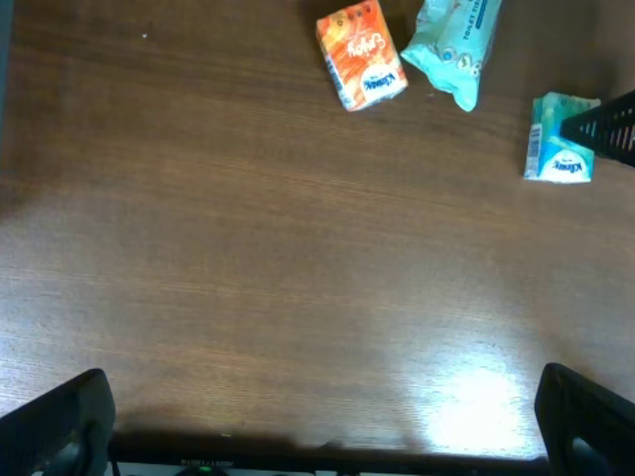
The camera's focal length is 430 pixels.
[request] Need depth of the spot at pixel <462, 295> from the camera. A rough figure will do.
[reply] 41 centimeters
[request] Which lies at a shorter distance from the camera: the spot at pixel <595, 310> or the spot at pixel <155, 78>?
[reply] the spot at pixel <155, 78>
[request] From this vantage point, how far off is the spot at pixel <365, 237>? A rough figure will do.
[reply] 39 centimeters
[request] Estimate how far from the lens the spot at pixel <527, 302> is. A rough figure will do.
[reply] 42 centimeters
